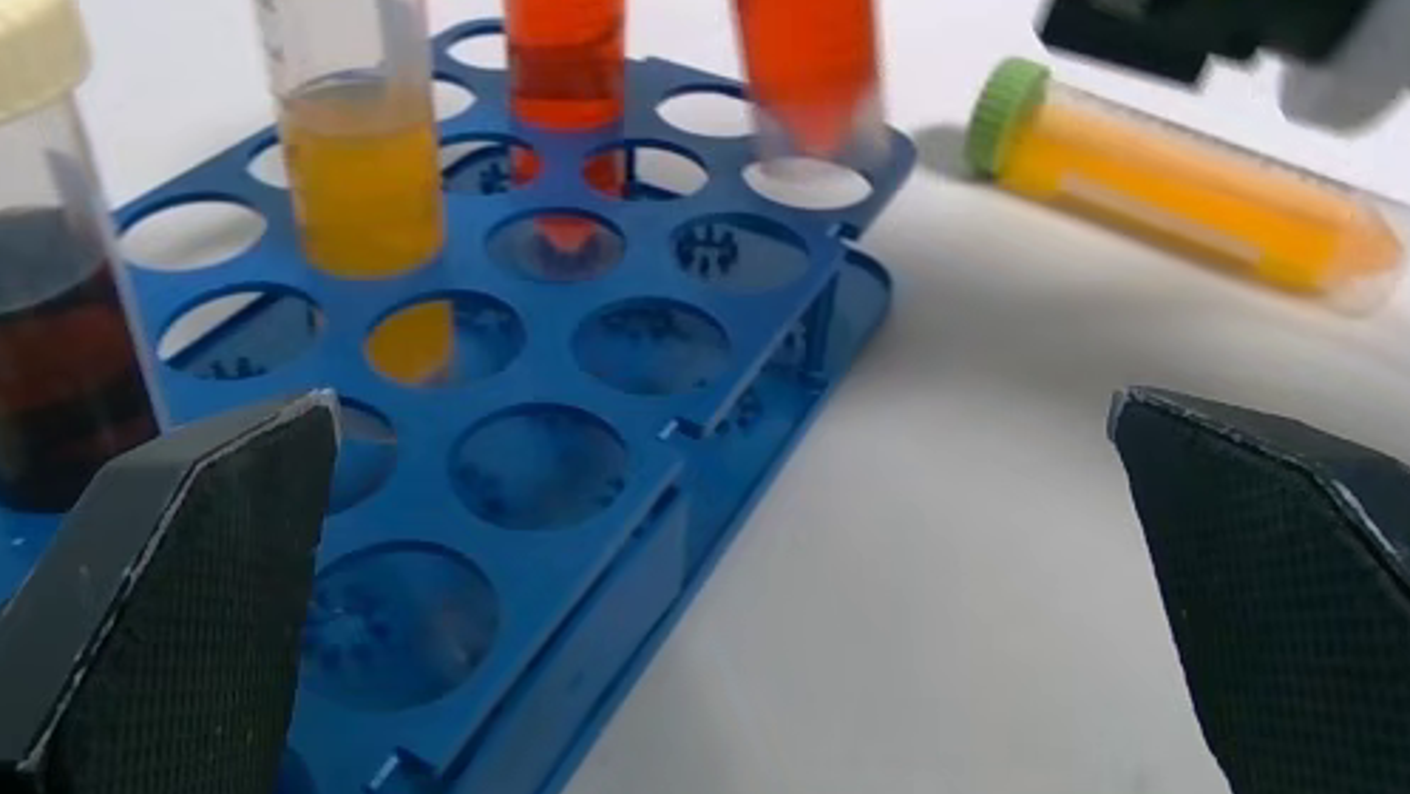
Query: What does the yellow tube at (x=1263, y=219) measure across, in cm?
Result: about 3.2 cm
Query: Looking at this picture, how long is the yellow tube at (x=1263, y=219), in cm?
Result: about 11.5 cm
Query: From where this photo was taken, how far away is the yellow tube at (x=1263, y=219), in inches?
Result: about 11.6 in
